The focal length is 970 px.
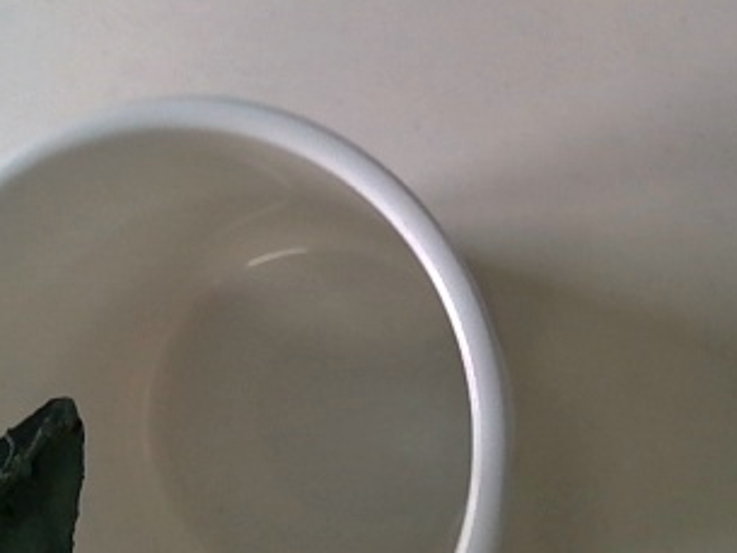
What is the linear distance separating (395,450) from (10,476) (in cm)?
12.7

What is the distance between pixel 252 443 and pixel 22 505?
12.7 cm

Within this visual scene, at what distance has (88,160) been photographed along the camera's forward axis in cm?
14.3

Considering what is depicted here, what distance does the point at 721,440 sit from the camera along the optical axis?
19.3 cm

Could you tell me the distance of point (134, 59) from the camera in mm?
234

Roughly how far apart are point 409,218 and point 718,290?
0.327 feet

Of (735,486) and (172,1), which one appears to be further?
(172,1)

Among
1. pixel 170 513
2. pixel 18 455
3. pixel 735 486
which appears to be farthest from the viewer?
pixel 170 513

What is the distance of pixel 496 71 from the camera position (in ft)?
0.703

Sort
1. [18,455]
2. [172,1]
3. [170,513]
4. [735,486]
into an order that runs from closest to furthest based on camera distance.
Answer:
[18,455] → [735,486] → [170,513] → [172,1]

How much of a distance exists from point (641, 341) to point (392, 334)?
0.053 metres

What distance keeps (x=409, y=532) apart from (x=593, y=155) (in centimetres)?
8.9

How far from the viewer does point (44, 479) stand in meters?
0.091

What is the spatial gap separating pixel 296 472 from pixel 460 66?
0.318 feet

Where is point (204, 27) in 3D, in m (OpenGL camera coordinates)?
(-0.040, 0.060, -0.231)

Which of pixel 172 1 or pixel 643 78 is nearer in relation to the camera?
pixel 643 78

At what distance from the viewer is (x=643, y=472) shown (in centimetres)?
19.6

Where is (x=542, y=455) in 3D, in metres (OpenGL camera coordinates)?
(0.036, -0.037, -0.200)

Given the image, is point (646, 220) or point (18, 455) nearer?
point (18, 455)

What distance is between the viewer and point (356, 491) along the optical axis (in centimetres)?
20.7

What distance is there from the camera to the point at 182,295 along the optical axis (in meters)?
0.216

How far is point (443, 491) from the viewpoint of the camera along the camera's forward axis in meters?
0.203

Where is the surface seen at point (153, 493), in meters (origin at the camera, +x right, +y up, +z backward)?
(-0.046, -0.047, -0.214)
